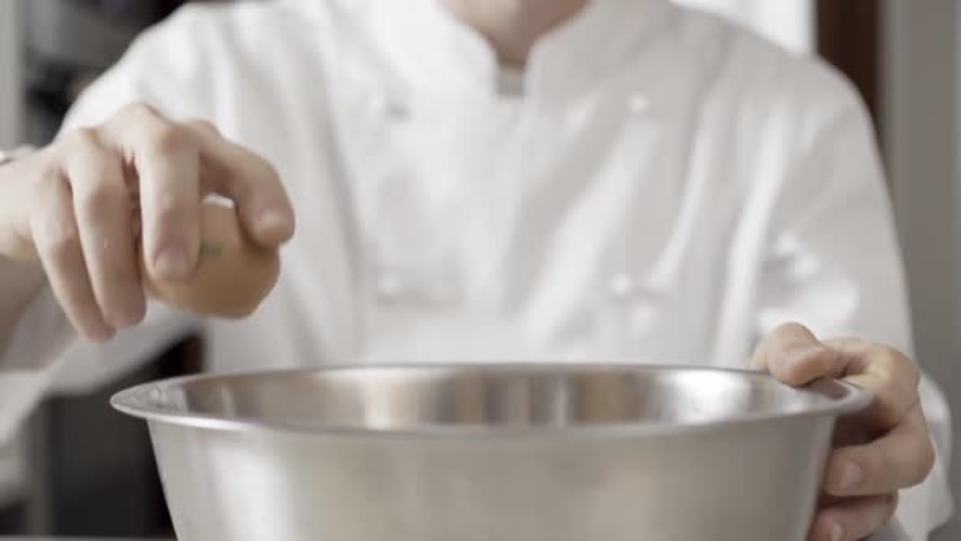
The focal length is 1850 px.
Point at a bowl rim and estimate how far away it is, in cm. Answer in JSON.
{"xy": [220, 421], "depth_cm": 56.9}
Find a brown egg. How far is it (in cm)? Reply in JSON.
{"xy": [222, 271], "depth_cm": 74.6}
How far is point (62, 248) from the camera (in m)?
0.751
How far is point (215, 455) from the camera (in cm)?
59.5
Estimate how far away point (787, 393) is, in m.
0.686
